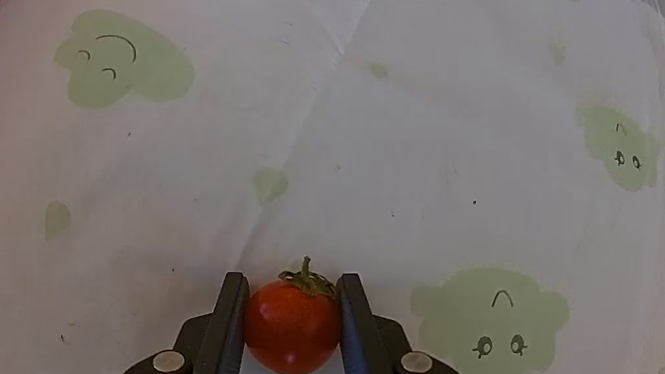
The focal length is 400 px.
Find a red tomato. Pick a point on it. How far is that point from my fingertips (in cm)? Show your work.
Where the fingertips would meet: pixel (296, 288), depth ≈ 12.9 cm
Red tomato: pixel (294, 316), depth ≈ 10.6 cm
Forward = object depth − fingertip depth = 10.6 − 12.9 = -2.3 cm
Right of the fingertips ≈ -0.1 cm
Down from the fingertips ≈ 0.2 cm
Straight-line distance = √(forward² + right² + down²) = √((-2.3)² + (-0.1)² + 0.2²) = 2.3 cm
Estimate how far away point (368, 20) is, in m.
0.162
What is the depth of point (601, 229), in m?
0.138
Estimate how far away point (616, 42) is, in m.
0.177
